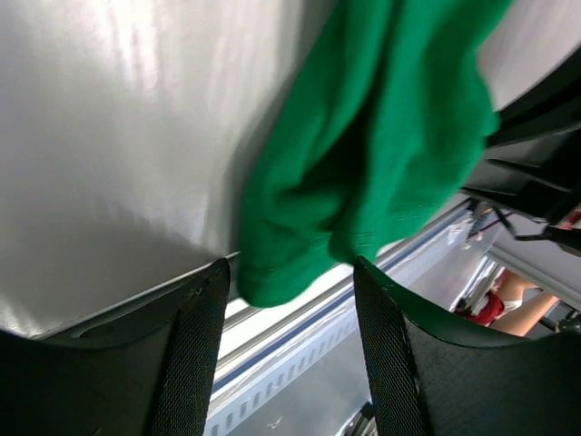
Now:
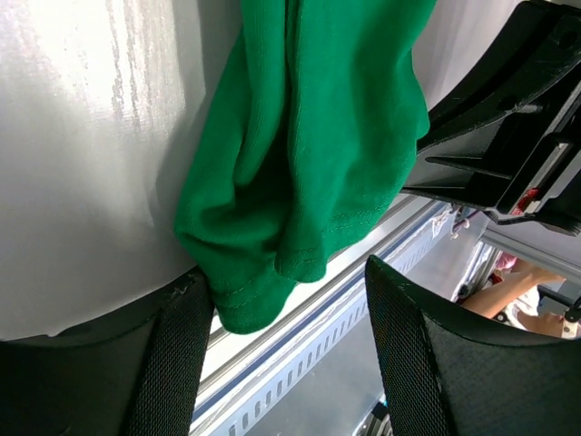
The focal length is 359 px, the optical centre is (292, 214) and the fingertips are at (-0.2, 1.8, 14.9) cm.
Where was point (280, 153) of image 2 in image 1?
[356, 135]
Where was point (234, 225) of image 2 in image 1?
[294, 203]
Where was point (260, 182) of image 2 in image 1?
[326, 164]
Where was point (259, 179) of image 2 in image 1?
[324, 159]
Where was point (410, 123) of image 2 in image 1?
[475, 120]
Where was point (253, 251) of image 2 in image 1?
[304, 231]
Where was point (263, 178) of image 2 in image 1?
[330, 160]
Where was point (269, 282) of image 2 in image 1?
[307, 261]
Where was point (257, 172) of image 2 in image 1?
[326, 153]
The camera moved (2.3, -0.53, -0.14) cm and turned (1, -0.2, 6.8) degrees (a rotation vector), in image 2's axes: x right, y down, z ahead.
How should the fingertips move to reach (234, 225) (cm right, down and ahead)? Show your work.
Match in image 1: (294, 203)
Lens distortion: small
With the camera's turn undone = (294, 203) rotated by (-1, 0.2, -6.8) degrees = (294, 209)
Disparity in x = 294 - 234 = 60 px
Pixels from centre = 294 - 292 = 2 px
Depth = (focal length × move right - pixels from centre × move ahead) / disparity = (359 × 2.3 - 2 × (-0.14)) / 60 = (825.7 - (-0.28)) / 60 = 825.98 / 60 = 13.8 cm
Right of the camera = (x - centre x) × depth / focal length = (234 - 292) × 13.8 / 359 = -2.2 cm
Down from the camera = (y - centre y) × depth / focal length = (225 - 214) × 13.8 / 359 = 0.4 cm
Offset = (right, down, depth) - fingertips = (-2.2, 0.4, 13.8) - (-0.2, 1.8, 14.9) = (-2.0, -1.4, -1.1) cm
Is that point where the fingertips would close? maybe
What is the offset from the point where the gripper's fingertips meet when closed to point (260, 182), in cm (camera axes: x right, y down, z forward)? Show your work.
Match in image 1: (326, 164)
Lens distortion: small
With the camera's turn undone = (326, 164) rotated by (-1, 0.2, -6.8) degrees = (321, 167)
Disparity in x = 321 - 260 = 61 px
Pixels from centre = 321 - 292 = 29 px
Depth = (focal length × move right - pixels from centre × move ahead) / disparity = (359 × 2.3 - 29 × (-0.14)) / 61 = (825.7 - (-4.06)) / 61 = 829.76 / 61 = 13.6 cm
Right of the camera = (x - centre x) × depth / focal length = (260 - 292) × 13.6 / 359 = -1.2 cm
Down from the camera = (y - centre y) × depth / focal length = (182 - 214) × 13.6 / 359 = -1.2 cm
Offset = (right, down, depth) - fingertips = (-1.2, -1.2, 13.6) - (-0.2, 1.8, 14.9) = (-1.0, -3.0, -1.3) cm
Is that point where the fingertips would close? no
